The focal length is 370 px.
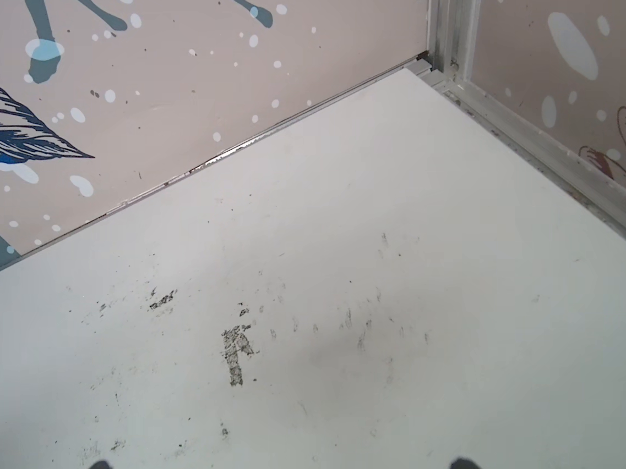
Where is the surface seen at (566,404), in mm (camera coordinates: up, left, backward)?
(-94, -147, -223)

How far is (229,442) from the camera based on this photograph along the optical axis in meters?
0.24

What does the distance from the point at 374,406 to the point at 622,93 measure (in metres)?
0.31

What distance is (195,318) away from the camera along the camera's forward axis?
306mm

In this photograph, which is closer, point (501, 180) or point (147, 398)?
point (147, 398)

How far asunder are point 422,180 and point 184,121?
0.875 feet

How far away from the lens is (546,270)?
10.84 inches

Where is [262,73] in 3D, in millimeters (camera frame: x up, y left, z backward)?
(167, 59, -429)

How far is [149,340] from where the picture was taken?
301 mm

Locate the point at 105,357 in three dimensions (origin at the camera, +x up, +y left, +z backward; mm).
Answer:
(-99, 179, -298)

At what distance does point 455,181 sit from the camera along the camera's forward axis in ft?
1.12

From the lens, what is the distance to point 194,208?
38.7cm

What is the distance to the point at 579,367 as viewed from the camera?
23.4 centimetres

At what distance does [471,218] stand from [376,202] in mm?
78

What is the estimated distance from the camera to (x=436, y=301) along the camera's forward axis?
0.28 m

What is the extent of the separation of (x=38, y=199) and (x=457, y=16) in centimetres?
50.9

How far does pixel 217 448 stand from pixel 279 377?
0.201ft

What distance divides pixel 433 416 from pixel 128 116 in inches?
15.45

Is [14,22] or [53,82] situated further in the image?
[53,82]

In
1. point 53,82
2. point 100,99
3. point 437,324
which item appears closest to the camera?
point 437,324

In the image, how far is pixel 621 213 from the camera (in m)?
0.33

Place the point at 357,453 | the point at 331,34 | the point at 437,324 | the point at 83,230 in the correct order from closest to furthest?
1. the point at 357,453
2. the point at 437,324
3. the point at 83,230
4. the point at 331,34

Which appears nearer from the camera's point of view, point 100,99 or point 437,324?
point 437,324
